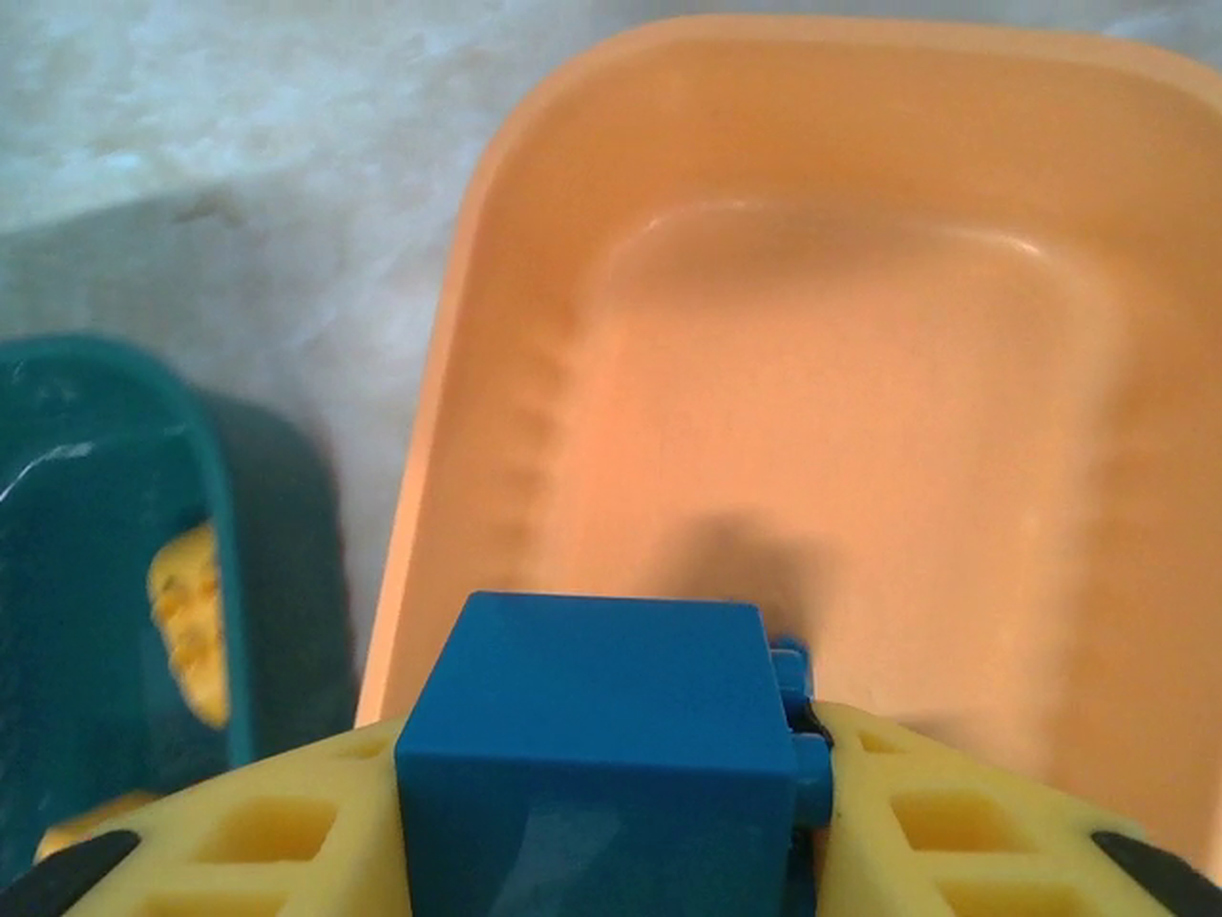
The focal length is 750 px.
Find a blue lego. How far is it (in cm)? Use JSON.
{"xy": [600, 759], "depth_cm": 6.3}
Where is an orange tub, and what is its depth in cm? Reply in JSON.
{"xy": [829, 323], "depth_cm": 20.4}
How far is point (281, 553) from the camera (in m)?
0.21
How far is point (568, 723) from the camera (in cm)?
6.8
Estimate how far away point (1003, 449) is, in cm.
19.2
